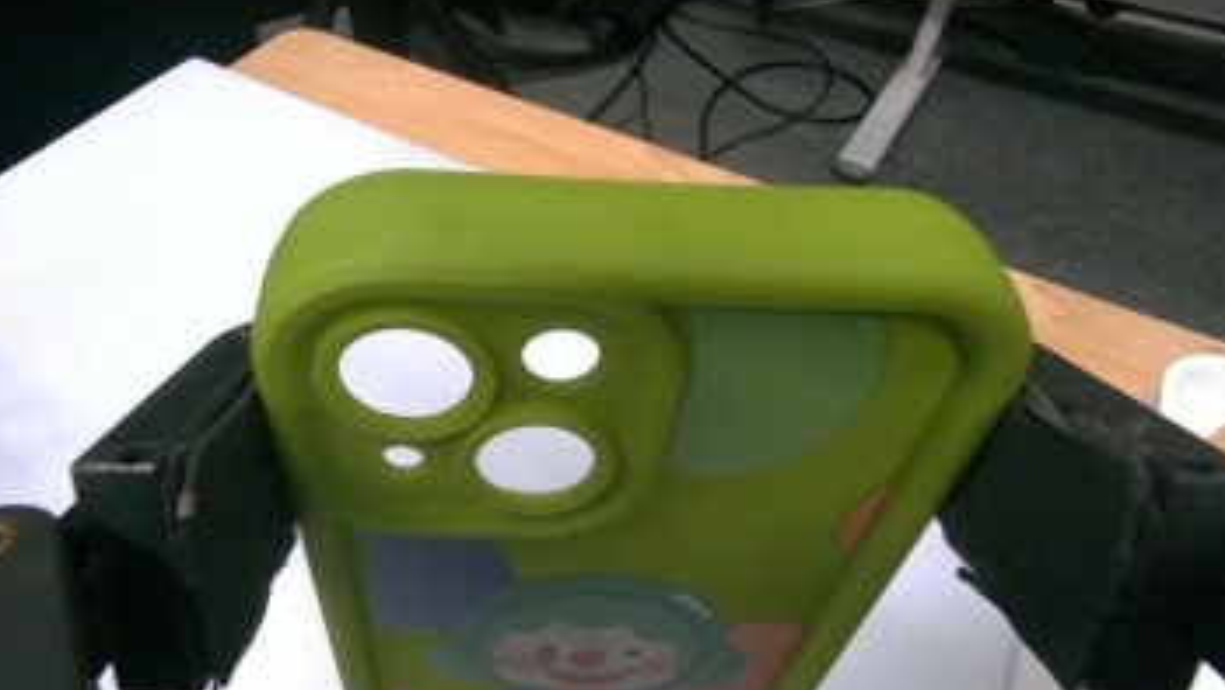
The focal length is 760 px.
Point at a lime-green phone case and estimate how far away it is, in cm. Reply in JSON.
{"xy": [635, 394], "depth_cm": 7.4}
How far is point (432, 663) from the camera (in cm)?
10.9
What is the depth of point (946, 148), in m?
1.461
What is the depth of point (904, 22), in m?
1.733
